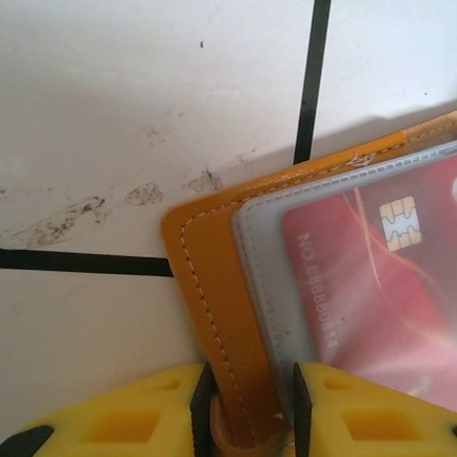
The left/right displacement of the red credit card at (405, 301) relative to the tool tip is 4 cm to the right.
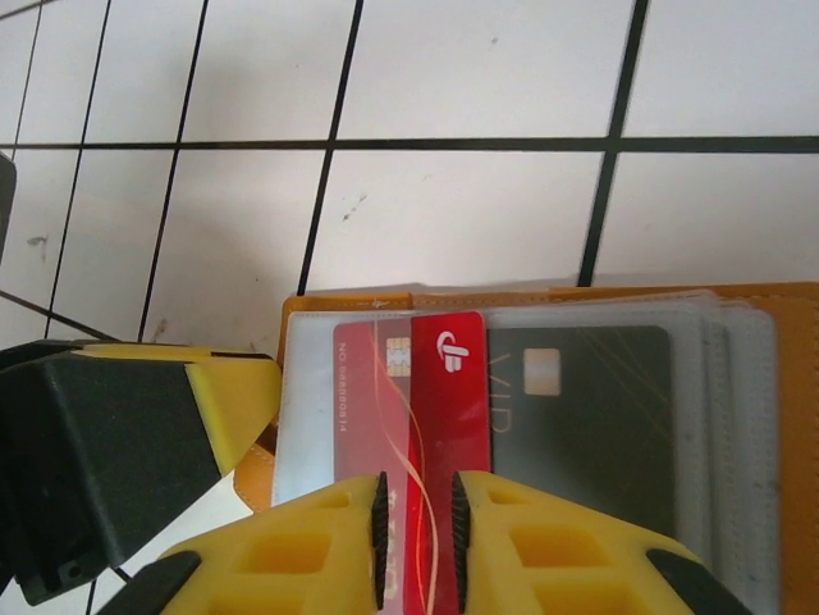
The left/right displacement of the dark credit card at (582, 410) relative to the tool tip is 4 cm to the right.
